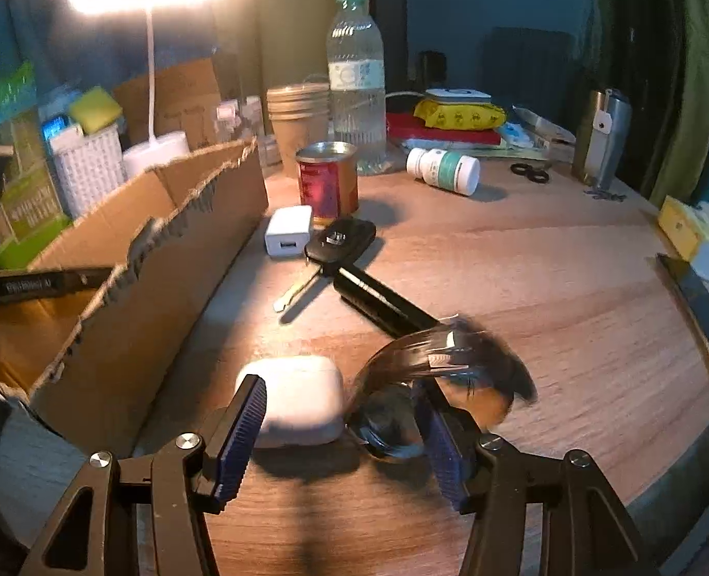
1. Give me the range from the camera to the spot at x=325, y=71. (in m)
0.427 m, roughly.
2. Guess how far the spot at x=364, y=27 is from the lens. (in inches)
It's about 10.1 in away.
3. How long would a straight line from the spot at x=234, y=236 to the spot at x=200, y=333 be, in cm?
~7.8 cm
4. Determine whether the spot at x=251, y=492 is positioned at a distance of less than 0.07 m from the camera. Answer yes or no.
no
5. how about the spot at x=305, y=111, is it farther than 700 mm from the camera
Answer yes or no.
no
